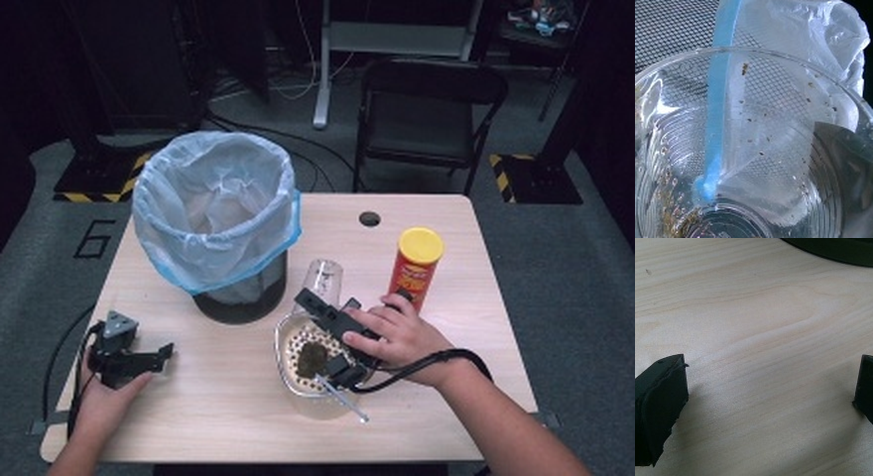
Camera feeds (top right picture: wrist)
- In this picture, how far from the camera is point (795, 12)? Roughly is fine.
- ~208 millimeters
- Find the distance between point (775, 18) and the camera. Roughly is fine.
- ~208 millimeters
- does point (639, 65) exceed 480 millimeters in distance from the camera
- No
- How far is point (795, 12) located from point (639, 65)? Roughly is fine.
- ~121 millimeters
